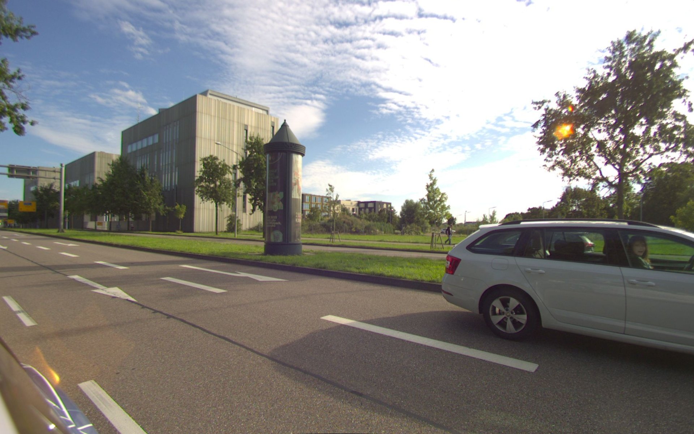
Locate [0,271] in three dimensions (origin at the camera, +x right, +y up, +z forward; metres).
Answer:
(-10.77, -1.69, 11.37)

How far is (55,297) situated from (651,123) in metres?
22.3

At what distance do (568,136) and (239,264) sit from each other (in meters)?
17.2

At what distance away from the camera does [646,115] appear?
15.9 meters

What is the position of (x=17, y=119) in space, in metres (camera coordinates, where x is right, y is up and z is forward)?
(-12.60, 3.63, 14.01)

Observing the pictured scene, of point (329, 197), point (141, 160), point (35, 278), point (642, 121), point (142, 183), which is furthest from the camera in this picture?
point (141, 160)

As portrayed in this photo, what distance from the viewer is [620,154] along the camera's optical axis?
19.5m

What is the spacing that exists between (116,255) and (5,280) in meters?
7.47

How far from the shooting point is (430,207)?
2376 centimetres

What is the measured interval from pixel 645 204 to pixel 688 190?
1228cm

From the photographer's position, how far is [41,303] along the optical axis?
22.1ft

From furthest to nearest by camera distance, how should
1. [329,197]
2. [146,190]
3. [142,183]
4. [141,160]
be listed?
1. [141,160]
2. [142,183]
3. [146,190]
4. [329,197]

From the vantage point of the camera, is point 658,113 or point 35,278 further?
point 658,113

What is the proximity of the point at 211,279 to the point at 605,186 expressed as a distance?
778 inches

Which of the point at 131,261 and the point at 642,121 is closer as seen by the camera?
the point at 131,261

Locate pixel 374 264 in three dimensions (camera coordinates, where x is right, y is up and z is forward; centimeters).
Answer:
(98, -143, 1080)

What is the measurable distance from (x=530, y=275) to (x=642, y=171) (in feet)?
63.7

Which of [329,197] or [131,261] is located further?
[329,197]

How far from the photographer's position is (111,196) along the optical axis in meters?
59.9

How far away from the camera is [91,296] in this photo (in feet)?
23.7

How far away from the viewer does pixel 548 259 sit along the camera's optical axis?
4.25 m

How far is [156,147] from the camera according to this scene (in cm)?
7377

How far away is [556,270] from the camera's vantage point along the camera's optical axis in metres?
4.10
